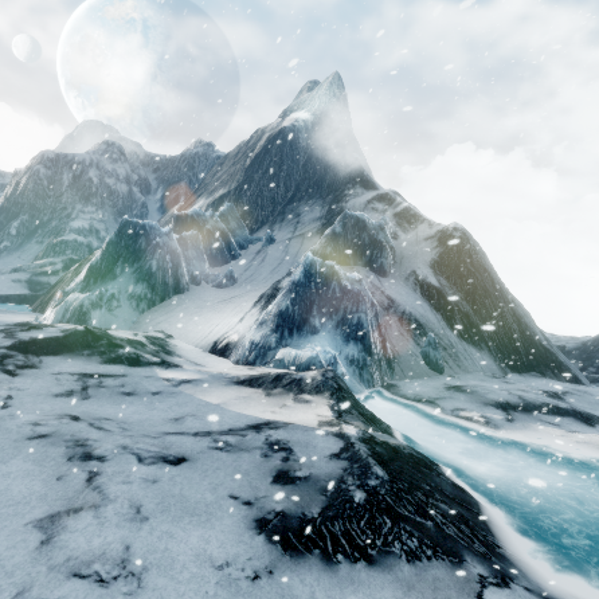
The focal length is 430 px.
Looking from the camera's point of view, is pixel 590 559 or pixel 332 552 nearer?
pixel 332 552

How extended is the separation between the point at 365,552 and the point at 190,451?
3.72 meters

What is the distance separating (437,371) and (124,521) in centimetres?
2038

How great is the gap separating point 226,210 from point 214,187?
7.01m

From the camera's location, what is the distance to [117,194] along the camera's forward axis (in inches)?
2704

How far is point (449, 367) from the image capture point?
80.9 feet

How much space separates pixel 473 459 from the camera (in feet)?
43.2

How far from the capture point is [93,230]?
6076 centimetres

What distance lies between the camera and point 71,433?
8.96 meters

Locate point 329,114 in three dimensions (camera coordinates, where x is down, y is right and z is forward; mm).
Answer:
(-23546, 3734, 52598)

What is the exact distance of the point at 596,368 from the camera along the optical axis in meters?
38.2

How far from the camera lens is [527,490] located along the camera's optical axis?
1143cm

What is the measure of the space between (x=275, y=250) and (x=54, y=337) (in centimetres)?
2385

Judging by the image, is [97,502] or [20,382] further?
[20,382]

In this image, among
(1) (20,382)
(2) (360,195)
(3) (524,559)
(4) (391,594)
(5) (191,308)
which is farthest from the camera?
(2) (360,195)

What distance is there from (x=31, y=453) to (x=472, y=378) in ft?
69.4

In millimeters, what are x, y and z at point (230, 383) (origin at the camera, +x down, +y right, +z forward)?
(2737, -2374, 14688)

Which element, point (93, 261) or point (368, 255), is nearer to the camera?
point (93, 261)

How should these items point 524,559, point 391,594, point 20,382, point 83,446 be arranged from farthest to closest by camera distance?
point 20,382
point 83,446
point 524,559
point 391,594

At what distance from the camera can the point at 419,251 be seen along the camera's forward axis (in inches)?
1322

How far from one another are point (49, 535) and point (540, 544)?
8313mm

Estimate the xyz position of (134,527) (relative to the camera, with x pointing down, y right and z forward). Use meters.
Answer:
(3.10, -2.29, 6.13)

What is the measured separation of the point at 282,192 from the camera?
44447 millimetres
